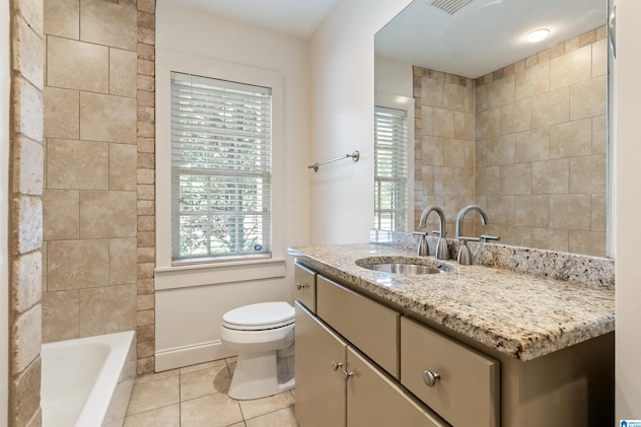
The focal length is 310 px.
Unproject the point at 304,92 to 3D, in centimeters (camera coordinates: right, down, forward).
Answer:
(-14, -105, 266)

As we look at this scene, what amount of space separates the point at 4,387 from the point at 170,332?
1.88m

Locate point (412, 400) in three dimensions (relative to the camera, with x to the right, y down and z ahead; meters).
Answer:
(0.23, 0.46, 0.75)

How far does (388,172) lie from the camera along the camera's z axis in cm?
172

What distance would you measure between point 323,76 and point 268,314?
6.02 ft

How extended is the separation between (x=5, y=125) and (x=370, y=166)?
156 centimetres

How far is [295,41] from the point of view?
263cm

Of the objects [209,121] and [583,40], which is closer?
[583,40]

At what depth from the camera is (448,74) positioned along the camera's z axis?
1.40 metres

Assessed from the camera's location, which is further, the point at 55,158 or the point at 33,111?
the point at 55,158

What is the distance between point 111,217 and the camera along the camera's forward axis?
2044mm

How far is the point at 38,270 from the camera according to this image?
624 mm

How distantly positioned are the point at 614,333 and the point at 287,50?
2.70 meters

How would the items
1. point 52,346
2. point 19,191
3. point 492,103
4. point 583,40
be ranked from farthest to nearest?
point 52,346, point 492,103, point 583,40, point 19,191

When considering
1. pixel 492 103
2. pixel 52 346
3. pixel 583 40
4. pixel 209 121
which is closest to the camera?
pixel 583 40

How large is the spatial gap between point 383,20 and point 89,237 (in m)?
2.24

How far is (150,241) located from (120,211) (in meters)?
0.28

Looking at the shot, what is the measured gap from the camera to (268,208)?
256 centimetres

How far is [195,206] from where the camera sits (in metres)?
2.30

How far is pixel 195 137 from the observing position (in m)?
2.29

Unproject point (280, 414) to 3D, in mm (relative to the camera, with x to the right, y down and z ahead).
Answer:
(-224, 1127, 1723)

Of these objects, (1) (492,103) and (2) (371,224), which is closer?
(1) (492,103)

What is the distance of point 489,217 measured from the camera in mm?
1208
